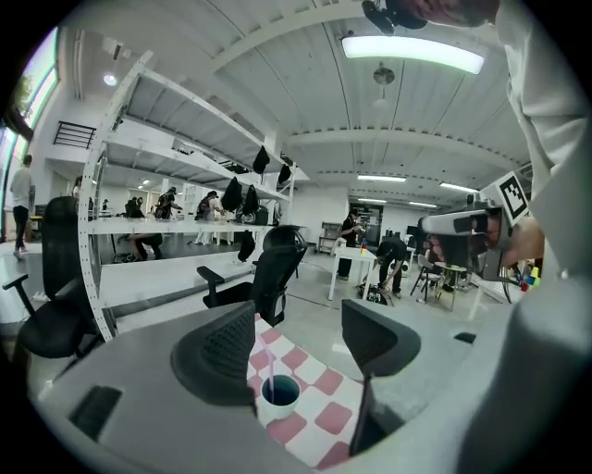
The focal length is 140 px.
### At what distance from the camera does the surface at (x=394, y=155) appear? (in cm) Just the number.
243.0

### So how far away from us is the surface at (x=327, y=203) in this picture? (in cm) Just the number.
483.8

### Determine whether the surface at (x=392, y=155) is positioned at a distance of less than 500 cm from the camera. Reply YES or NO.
YES

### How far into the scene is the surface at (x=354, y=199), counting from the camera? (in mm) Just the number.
5247

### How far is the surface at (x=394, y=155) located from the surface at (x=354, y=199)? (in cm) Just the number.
283.9

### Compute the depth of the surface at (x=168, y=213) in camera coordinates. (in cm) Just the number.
396.8

